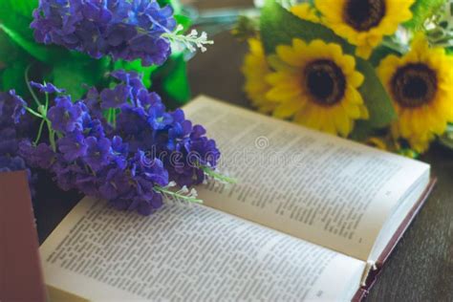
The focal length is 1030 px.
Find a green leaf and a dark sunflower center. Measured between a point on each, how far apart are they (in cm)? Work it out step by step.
Green leaf: at (375, 97), depth ≈ 85.5 cm
Dark sunflower center: at (325, 82), depth ≈ 87.1 cm
Offset across the image ≈ 4.2 cm
Depth offset = 87.1 - 85.5 = 1.6 cm
Total distance = √(offset across the image² + depth offset²) = √(4.2² + 1.6²) = 4.5 cm
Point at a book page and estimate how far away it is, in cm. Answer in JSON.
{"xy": [304, 179], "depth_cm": 81.0}
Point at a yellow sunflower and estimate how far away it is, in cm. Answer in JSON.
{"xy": [316, 86], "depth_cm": 87.6}
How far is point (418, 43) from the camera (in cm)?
84.4
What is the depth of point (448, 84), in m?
0.843
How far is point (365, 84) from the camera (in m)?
0.859
